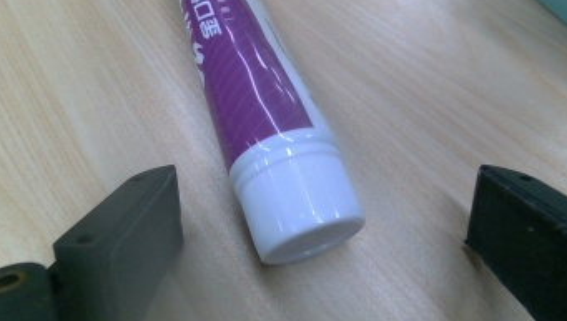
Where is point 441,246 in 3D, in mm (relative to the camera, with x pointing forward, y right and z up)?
(100, 44, -24)

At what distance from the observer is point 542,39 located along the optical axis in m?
0.136

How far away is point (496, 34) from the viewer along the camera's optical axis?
0.454ft

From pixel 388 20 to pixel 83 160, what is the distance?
12.2cm

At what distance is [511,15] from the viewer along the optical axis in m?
0.143

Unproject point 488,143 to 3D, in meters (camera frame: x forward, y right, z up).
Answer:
(0.115, 0.066, 0.005)

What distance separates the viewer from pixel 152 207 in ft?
0.243

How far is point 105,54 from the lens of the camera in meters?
0.139

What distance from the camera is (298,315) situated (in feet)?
0.303

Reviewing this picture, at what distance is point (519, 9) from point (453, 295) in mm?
122

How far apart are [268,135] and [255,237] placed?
0.076 ft

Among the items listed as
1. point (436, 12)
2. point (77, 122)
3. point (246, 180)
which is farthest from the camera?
point (436, 12)

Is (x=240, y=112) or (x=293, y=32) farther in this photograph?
(x=293, y=32)

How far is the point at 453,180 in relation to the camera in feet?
0.359

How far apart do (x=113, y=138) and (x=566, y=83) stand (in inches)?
6.21

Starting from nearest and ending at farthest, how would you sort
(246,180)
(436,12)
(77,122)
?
(246,180)
(77,122)
(436,12)

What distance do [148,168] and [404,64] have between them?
0.317 feet

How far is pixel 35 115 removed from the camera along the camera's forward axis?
0.411ft

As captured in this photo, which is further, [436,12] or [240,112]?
[436,12]

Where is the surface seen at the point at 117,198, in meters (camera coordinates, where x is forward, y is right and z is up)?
(0.074, -0.034, -0.008)

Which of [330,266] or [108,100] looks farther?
[108,100]

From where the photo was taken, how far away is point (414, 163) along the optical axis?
112 mm

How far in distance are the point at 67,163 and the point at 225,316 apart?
2.77 inches
